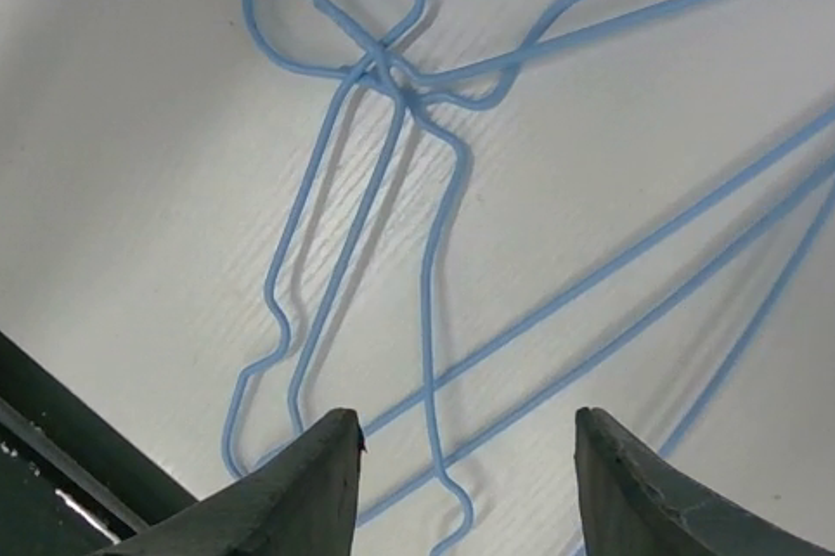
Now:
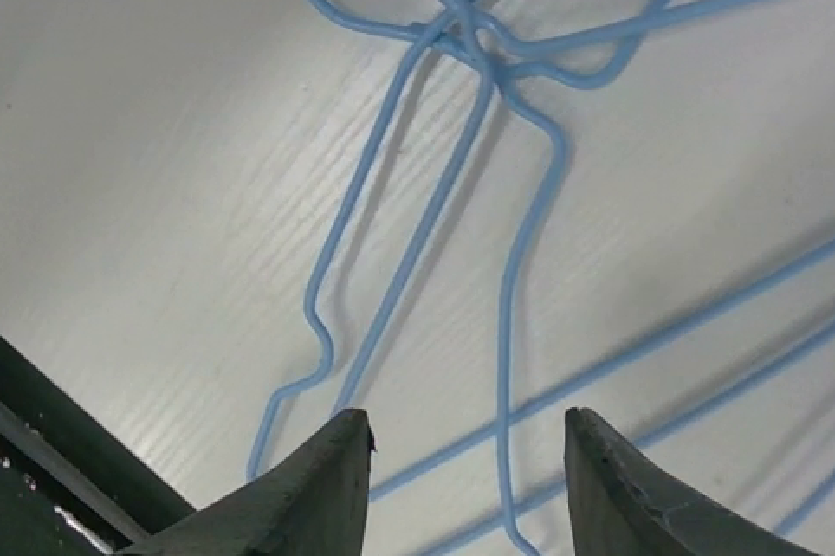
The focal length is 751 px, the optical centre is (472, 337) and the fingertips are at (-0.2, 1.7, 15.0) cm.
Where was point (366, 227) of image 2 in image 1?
[313, 230]
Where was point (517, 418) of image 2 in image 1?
[440, 383]
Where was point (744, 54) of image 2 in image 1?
[597, 77]
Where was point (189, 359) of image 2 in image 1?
[171, 350]
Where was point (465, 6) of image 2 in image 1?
[380, 50]
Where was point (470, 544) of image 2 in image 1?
[413, 493]
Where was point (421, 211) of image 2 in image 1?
[354, 212]
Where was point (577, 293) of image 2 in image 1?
[483, 274]
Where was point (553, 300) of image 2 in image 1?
[465, 280]
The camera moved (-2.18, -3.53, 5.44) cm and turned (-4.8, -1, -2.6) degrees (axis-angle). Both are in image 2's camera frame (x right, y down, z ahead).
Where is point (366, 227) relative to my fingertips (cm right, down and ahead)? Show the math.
In image 1: (313, 230)
Lens distortion: small
With the camera's turn undone = (313, 230) rotated by (4.8, 1, 2.6) degrees = (331, 158)
Shift in y = 158 - 227 = -69 px
Pixels from centre = 158 - 337 = -179 px
Depth = (focal length * move down - pixels from centre * move ahead) / shift = (751 * (-3.53) - (-179) * 5.44) / (-69) = (-2651.03 - (-973.76)) / (-69) = -1677.27 / (-69) = 24.3 cm
Right of the camera = (x - centre x) * depth / focal length = (366 - 472) * 24.3 / 751 = -3.4 cm
Down from the camera = (y - centre y) * depth / focal length = (227 - 337) * 24.3 / 751 = -3.6 cm
Offset = (right, down, depth) - fingertips = (-3.4, -3.6, 24.3) - (-0.2, 1.7, 15.0) = (-3.2, -5.3, 9.3) cm
Is that point where the fingertips would close? no
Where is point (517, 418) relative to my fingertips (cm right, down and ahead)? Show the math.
In image 1: (440, 383)
Lens distortion: small
With the camera's turn undone = (440, 383) rotated by (4.8, 1, 2.6) degrees = (453, 319)
Shift in y = 319 - 418 = -99 px
Pixels from centre = 319 - 337 = -18 px
Depth = (focal length * move down - pixels from centre * move ahead) / shift = (751 * (-3.53) - (-18) * 5.44) / (-99) = (-2651.03 - (-97.92)) / (-99) = -2553.11 / (-99) = 25.8 cm
Right of the camera = (x - centre x) * depth / focal length = (517 - 472) * 25.8 / 751 = 1.5 cm
Down from the camera = (y - centre y) * depth / focal length = (418 - 337) * 25.8 / 751 = 2.8 cm
Offset = (right, down, depth) - fingertips = (1.5, 2.8, 25.8) - (-0.2, 1.7, 15.0) = (1.7, 1.1, 10.8) cm
Is that point where the fingertips would close? no
